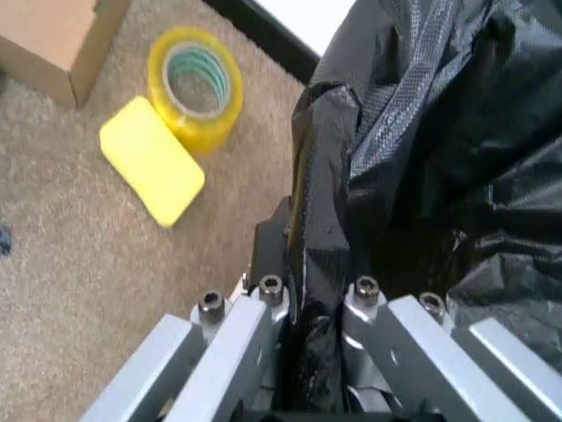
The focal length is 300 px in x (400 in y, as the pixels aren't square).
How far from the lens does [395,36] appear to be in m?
0.126

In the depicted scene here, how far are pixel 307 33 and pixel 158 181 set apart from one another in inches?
10.90

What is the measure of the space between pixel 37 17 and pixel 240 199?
0.874 feet

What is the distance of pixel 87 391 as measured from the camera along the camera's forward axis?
0.961 ft

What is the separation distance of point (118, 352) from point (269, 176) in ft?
0.841

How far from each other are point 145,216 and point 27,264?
0.389 ft

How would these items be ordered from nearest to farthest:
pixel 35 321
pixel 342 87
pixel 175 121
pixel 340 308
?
1. pixel 340 308
2. pixel 342 87
3. pixel 35 321
4. pixel 175 121

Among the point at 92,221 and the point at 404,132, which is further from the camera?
the point at 92,221

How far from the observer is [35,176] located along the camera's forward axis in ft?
1.033

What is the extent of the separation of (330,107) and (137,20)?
40.1cm

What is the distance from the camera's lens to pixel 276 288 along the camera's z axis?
0.310 feet

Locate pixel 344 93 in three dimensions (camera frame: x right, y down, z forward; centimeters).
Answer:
(2.5, -3.5, 11.7)

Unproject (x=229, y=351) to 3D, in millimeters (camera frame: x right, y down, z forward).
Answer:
(-12, 25, 69)

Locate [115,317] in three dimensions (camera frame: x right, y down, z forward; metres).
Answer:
(-0.182, 0.088, 0.318)

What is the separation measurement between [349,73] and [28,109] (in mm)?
378

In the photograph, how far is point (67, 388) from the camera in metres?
0.287

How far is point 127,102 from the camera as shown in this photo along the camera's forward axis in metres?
0.376

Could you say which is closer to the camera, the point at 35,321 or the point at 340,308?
the point at 340,308

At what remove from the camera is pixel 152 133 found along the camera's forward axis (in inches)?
13.86

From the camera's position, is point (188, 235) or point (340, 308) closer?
point (340, 308)

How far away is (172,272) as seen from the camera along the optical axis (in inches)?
13.96

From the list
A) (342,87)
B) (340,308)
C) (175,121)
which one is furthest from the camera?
(175,121)

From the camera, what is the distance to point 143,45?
1.320 ft
